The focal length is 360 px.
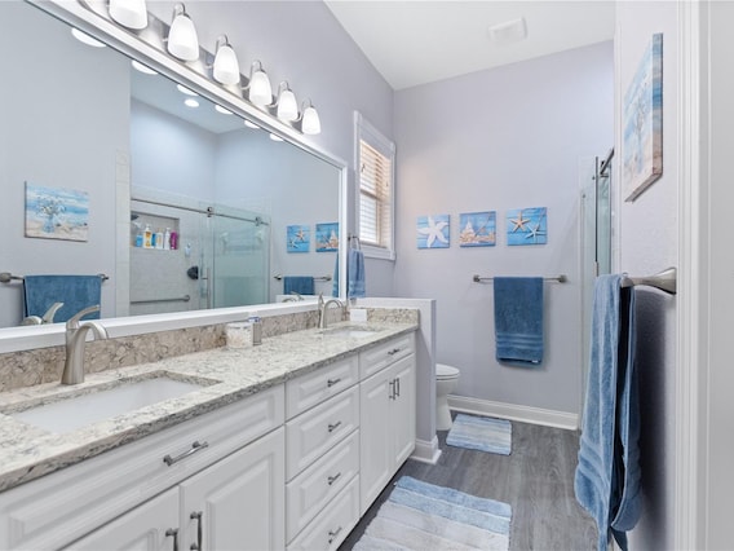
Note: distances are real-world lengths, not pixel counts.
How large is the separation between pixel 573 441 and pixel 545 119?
239 cm

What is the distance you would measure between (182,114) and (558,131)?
2.62 m

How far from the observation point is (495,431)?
8.84 ft

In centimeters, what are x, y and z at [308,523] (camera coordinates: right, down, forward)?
(-20, 85, 125)

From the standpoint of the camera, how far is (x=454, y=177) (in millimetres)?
3162

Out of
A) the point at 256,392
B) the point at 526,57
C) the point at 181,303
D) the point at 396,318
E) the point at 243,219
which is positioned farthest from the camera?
the point at 526,57

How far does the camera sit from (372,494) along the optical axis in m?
1.73

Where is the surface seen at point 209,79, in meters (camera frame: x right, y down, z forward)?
(-0.66, -0.83, 1.53)

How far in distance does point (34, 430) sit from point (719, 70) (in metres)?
1.37

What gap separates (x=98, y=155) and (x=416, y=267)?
8.18 feet

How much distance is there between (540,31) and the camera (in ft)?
8.45

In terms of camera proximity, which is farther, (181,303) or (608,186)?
(608,186)

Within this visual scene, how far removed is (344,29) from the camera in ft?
8.40

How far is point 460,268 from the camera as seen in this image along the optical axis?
3.13 m

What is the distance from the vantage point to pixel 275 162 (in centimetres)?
202

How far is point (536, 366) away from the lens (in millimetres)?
2873

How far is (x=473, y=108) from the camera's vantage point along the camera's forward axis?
10.2 ft

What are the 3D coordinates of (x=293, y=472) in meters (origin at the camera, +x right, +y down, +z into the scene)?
(-0.24, 0.64, 1.18)

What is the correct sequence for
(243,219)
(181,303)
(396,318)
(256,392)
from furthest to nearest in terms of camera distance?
(396,318)
(243,219)
(181,303)
(256,392)

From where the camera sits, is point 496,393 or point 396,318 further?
point 496,393

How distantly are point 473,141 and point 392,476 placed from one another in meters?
2.60

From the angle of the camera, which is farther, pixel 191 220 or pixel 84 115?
pixel 191 220

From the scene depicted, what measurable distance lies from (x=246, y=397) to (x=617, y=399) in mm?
915
